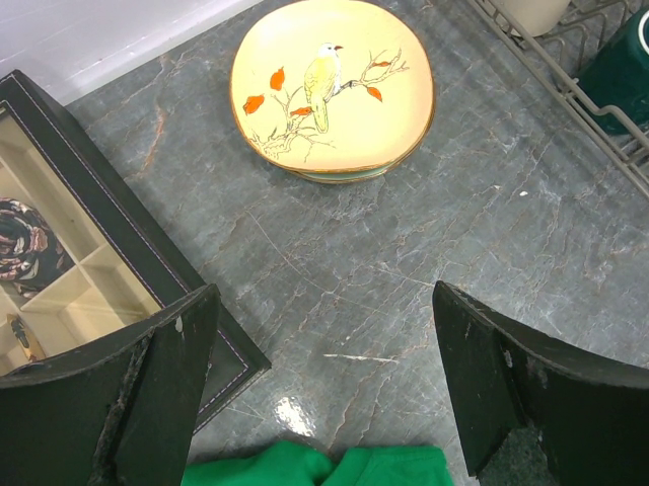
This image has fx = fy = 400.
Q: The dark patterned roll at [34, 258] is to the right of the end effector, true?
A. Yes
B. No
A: B
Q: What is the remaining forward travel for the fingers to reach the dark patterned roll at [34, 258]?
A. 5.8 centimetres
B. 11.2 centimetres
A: B
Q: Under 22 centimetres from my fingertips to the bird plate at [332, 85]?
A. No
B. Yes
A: A
